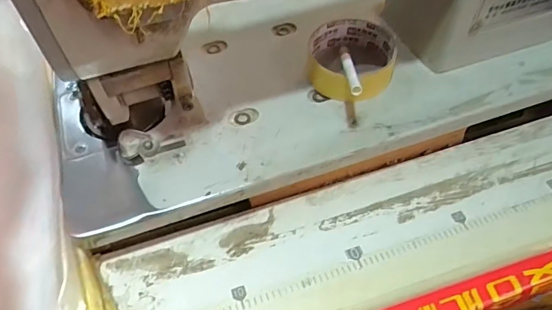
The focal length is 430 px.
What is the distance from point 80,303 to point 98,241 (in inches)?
1.81

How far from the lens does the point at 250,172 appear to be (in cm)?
34.7

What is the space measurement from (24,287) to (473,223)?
36.1cm

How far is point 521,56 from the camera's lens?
0.417 meters

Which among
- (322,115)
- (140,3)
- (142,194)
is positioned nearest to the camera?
(140,3)

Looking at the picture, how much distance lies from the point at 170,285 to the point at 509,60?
1.229 ft

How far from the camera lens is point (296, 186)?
401 mm

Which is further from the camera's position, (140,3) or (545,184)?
(545,184)

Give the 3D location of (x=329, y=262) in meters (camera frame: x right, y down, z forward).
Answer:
(0.044, 0.089, 0.356)

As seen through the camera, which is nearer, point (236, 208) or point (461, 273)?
point (461, 273)

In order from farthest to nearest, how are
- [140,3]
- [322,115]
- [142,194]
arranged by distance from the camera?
1. [322,115]
2. [142,194]
3. [140,3]

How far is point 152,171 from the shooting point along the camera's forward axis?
13.76 inches

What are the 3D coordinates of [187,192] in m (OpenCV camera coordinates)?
(-0.069, 0.029, 0.338)

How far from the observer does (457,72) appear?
15.96 inches

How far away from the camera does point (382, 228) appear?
373mm

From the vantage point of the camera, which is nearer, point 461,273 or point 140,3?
point 140,3

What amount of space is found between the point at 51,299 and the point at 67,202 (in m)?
0.074

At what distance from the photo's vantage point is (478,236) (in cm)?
36.6

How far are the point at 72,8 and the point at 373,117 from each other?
0.245 meters

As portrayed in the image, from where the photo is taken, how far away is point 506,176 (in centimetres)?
40.3

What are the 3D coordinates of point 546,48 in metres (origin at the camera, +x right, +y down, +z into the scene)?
(0.265, -0.104, 0.421)

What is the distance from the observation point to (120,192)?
0.341 metres

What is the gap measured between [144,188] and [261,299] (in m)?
0.128
